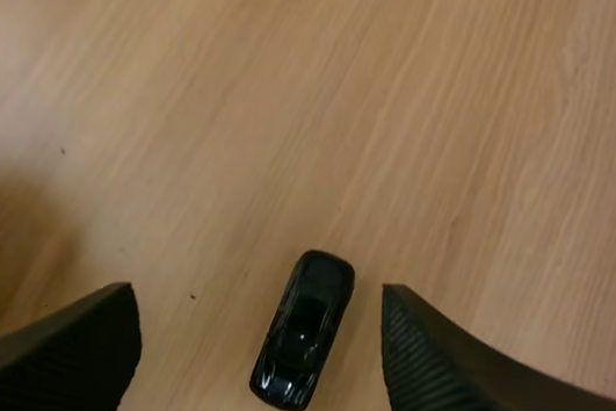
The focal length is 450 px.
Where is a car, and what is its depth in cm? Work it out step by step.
Position in the image: (304, 331)
Edge pixels: (273, 405), (332, 255)
Size in the image = √((332 - 273)² + (405 - 255)²) = 161 px
True size ≈ 6.6 cm
Distance = focal length × true size / size in the image = 450 × 6.6 / 161 = 18.4 cm
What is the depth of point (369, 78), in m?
0.247
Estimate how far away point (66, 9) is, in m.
0.262
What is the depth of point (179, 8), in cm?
26.2
